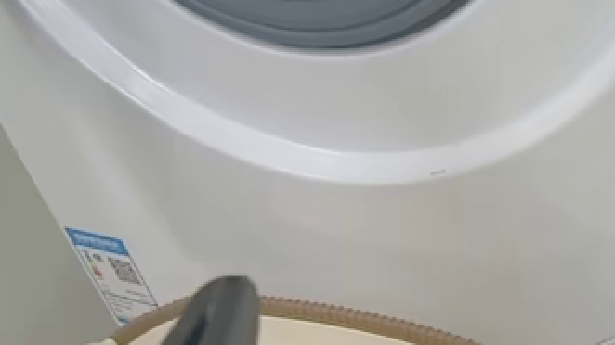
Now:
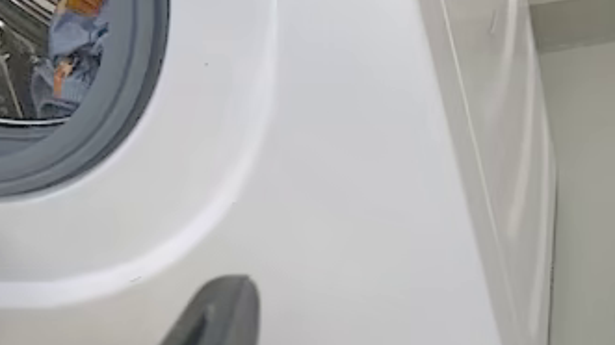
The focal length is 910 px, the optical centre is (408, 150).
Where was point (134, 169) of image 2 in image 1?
[477, 37]
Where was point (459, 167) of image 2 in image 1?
out of view
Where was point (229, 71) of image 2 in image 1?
out of view
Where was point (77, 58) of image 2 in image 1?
out of view
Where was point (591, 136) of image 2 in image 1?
out of view
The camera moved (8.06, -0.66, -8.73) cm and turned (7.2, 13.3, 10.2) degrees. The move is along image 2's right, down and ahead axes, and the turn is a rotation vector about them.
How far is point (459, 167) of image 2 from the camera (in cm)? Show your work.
In image 1: out of view, so can't triangulate
Depth ~ 46.3 cm
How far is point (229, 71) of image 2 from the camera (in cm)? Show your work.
In image 1: out of view, so can't triangulate
Depth ~ 47.0 cm
